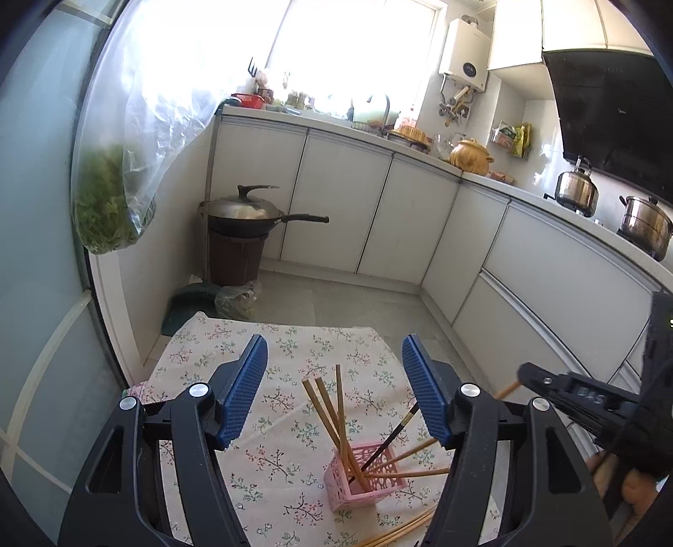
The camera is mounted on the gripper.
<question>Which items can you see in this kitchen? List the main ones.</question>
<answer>There are chopsticks, a pink basket, a table with a flowery cloth, a lidded wok, metal pots, white cabinets, a water heater and a plastic bag of greens.</answer>
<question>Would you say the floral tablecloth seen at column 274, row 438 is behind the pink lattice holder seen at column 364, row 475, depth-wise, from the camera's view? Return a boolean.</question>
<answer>true</answer>
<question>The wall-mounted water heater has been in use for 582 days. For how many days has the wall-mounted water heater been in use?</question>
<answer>The water heater has been in use for 582 days.</answer>
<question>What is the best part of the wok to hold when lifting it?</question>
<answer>Its long handle</answer>
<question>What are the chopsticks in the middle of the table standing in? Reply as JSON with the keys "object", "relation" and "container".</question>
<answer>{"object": "chopsticks", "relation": "in", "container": "pink basket"}</answer>
